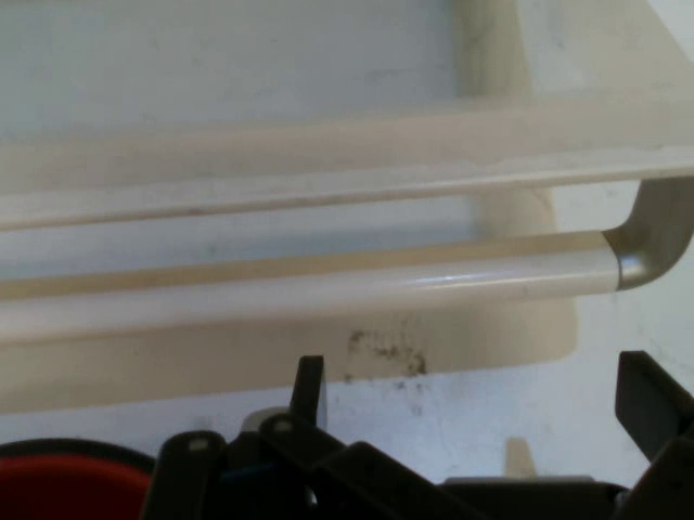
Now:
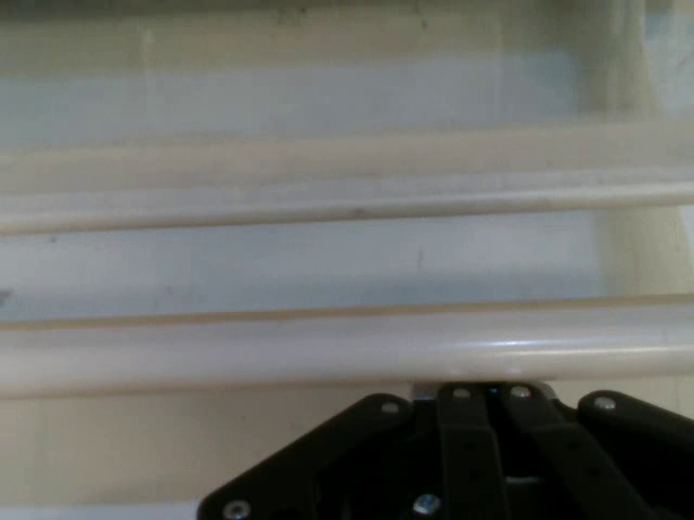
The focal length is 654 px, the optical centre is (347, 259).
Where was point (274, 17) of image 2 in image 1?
out of view
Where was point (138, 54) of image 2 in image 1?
out of view
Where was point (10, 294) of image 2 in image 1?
out of view
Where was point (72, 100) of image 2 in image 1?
out of view
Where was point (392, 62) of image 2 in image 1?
out of view
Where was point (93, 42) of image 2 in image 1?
out of view
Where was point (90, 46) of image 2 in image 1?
out of view
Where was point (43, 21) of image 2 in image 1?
out of view
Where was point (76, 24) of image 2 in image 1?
out of view
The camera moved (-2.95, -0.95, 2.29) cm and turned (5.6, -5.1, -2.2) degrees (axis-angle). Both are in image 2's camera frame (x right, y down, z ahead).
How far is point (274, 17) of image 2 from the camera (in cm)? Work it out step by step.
Match in image 1: out of view, so can't triangulate
Depth ≈ 36.9 cm
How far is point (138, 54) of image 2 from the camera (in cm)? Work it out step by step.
Match in image 1: out of view, so can't triangulate
Depth ≈ 36.2 cm
